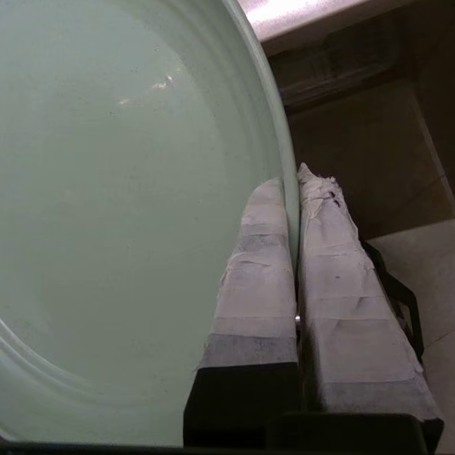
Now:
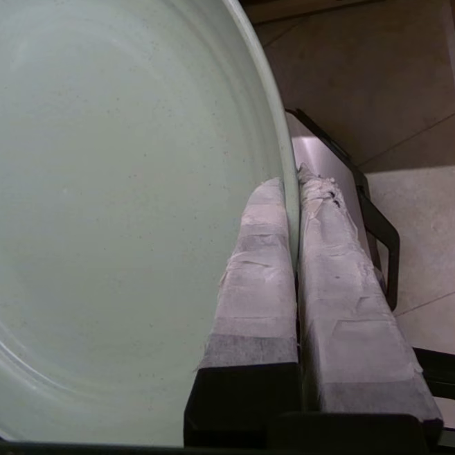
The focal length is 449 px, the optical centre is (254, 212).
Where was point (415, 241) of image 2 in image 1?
[426, 286]
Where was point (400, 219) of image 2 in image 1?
[410, 270]
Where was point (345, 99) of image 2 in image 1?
[346, 181]
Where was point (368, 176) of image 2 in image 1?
[377, 239]
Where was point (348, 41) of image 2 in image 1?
[340, 135]
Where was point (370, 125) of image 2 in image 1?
[370, 198]
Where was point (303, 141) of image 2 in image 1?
hidden
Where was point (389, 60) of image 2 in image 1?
[376, 146]
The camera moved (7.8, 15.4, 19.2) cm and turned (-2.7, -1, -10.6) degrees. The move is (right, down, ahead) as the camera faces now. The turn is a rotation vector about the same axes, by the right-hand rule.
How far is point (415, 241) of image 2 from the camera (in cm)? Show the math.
Match in image 1: (426, 286)
Lens distortion: small
With the camera's turn undone = (426, 286) rotated by (2.7, 1, 10.6) degrees = (419, 296)
Disparity in y = 296 - 241 = 55 px
Pixels from centre = 296 - 212 = 84 px
Depth = (focal length · move down - pixels from centre · move ahead) / disparity = (449 · 15.4 - 84 · 19.2) / 55 = (6914.6 - 1612.8) / 55 = 5301.8 / 55 = 96.4 cm
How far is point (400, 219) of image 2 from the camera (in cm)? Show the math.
Match in image 1: (410, 270)
Lens distortion: small
With the camera's turn undone = (410, 270) rotated by (2.7, 1, 10.6) degrees = (406, 277)
Disparity in y = 277 - 219 = 58 px
Pixels from centre = 277 - 212 = 65 px
Depth = (focal length · move down - pixels from centre · move ahead) / disparity = (449 · 15.4 - 65 · 19.2) / 58 = (6914.6 - 1248) / 58 = 5666.6 / 58 = 97.7 cm
